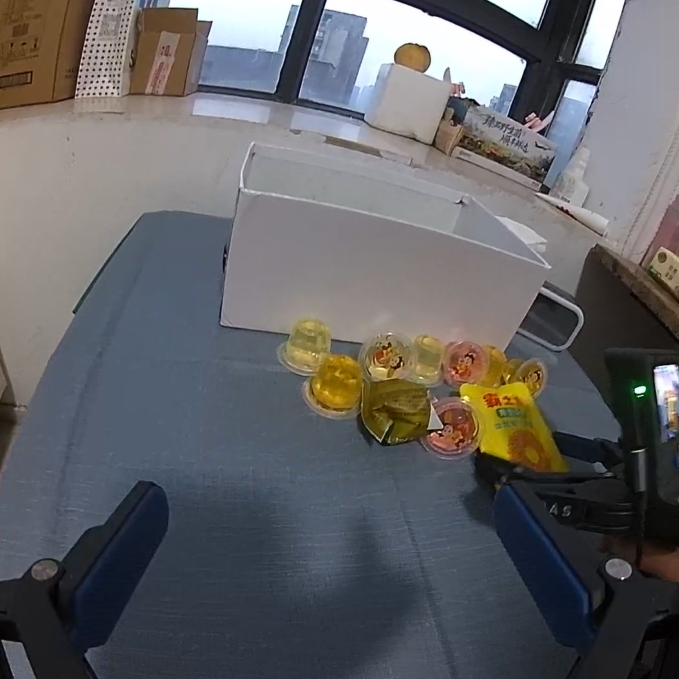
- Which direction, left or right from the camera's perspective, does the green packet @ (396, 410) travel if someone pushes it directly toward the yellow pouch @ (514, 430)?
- Right.
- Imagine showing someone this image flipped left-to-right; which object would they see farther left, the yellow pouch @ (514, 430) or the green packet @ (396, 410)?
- The yellow pouch.
